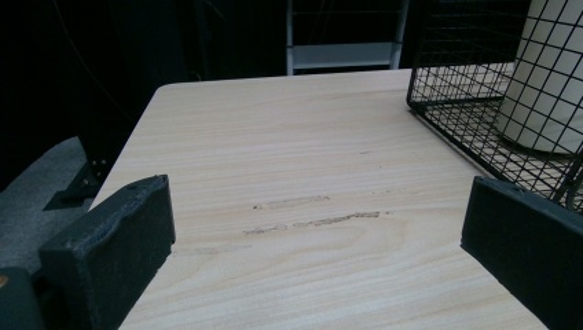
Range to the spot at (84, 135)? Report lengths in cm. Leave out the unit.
113.7
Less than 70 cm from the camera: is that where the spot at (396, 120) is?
Yep
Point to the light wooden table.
(296, 171)
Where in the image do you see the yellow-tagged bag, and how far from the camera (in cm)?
Not visible
